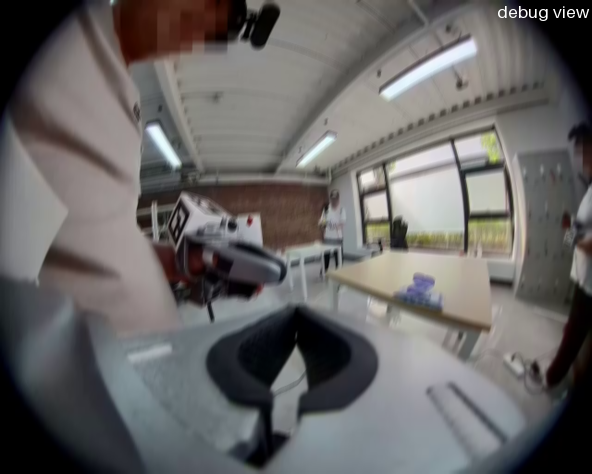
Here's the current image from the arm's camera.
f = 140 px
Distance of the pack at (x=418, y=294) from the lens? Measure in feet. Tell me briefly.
Approximately 1.6 feet.

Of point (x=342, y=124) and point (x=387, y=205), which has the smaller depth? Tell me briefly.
point (x=342, y=124)

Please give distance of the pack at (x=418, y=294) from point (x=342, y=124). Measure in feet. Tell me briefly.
Approximately 9.9 feet.

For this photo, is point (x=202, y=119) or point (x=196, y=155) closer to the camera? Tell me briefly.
I'd say point (x=202, y=119).

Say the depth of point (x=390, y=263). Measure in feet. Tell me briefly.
The depth is 3.6 feet.

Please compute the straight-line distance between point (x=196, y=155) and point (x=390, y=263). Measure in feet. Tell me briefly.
12.5 feet

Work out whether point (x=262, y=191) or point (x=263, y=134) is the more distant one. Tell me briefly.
Point (x=262, y=191) is further away.

